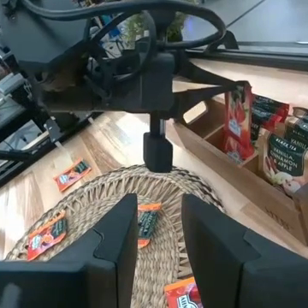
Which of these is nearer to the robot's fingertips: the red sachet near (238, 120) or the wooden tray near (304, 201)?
The wooden tray
